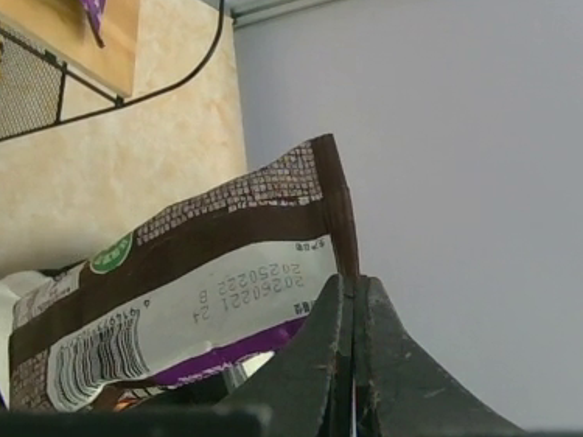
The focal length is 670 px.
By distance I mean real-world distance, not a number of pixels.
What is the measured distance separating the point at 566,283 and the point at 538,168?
0.160m

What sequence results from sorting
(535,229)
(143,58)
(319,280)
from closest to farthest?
(319,280), (143,58), (535,229)

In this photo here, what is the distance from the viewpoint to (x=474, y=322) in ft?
3.036

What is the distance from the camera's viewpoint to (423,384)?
0.080 metres

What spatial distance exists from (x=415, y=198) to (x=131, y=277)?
80.2cm

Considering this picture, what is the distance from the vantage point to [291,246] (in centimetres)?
16.8

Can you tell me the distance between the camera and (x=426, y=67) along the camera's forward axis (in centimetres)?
97.1

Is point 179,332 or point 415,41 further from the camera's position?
point 415,41

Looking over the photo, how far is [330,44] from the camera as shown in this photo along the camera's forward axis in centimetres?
103.9

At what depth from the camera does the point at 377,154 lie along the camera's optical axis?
3.271 ft

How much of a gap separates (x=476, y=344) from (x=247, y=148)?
1.004 metres

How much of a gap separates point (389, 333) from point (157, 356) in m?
0.102

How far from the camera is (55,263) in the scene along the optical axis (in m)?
0.656

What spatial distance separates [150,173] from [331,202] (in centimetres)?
66.4

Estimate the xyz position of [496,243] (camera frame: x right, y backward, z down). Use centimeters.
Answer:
(28.7, -91.6, 3.5)

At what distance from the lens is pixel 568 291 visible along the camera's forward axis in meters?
0.873

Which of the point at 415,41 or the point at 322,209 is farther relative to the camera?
the point at 415,41

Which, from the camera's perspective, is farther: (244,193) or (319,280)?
(244,193)

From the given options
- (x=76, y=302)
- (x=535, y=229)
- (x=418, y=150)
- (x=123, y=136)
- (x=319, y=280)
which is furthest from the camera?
(x=418, y=150)

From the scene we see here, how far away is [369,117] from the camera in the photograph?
100.6cm

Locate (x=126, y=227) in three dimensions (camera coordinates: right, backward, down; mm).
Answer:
(-178, -754, 9)

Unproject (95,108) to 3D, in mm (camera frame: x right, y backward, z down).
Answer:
(-207, -733, -118)

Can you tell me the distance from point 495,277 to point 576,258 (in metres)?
0.111
